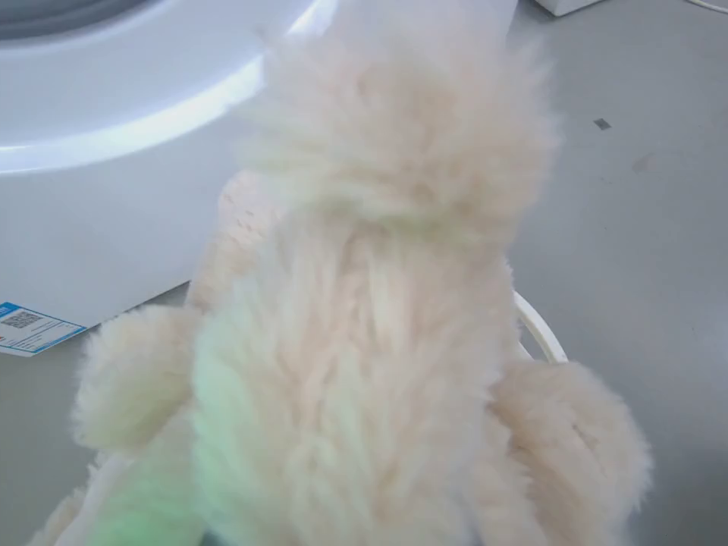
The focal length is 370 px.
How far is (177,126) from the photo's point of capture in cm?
26.4

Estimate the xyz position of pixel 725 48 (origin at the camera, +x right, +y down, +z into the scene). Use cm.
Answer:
(62.1, -38.6, 60.9)

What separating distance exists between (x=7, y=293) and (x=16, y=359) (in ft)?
0.673

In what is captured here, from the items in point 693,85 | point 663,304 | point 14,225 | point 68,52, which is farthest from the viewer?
point 693,85

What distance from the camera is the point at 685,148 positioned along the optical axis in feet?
1.744

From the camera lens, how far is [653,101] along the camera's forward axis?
56.9cm

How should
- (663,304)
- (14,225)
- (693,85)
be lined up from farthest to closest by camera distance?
1. (693,85)
2. (663,304)
3. (14,225)

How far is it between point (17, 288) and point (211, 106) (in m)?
0.249

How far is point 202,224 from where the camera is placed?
36.4 centimetres

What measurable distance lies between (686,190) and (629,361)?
0.882ft

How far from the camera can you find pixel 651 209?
0.494 meters

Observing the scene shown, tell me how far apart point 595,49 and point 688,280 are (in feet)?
1.392

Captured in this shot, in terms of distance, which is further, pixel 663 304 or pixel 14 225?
pixel 663 304

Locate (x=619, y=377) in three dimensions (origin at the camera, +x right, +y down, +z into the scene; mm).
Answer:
(279, 114, 411)

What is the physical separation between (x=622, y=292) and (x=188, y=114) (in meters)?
0.497

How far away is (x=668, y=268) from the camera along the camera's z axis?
0.459 m

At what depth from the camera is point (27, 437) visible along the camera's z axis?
1.351ft

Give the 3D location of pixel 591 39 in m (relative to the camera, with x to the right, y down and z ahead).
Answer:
(0.393, -0.406, 0.630)

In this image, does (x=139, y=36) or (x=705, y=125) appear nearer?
(x=139, y=36)

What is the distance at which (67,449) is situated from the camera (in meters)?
0.405

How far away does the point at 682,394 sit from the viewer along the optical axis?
399mm

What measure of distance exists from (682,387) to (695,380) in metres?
0.018

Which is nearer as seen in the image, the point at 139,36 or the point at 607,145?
the point at 139,36
